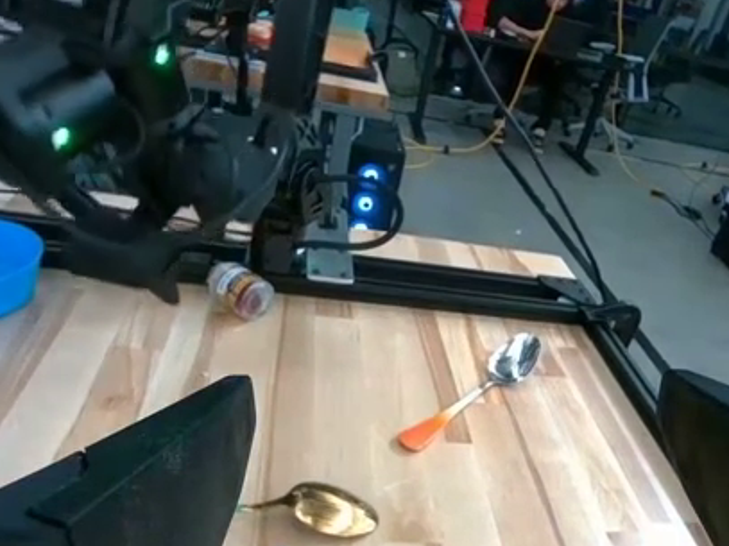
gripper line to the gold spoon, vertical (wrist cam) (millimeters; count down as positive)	210
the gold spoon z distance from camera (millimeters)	393
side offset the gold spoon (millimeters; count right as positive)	-69
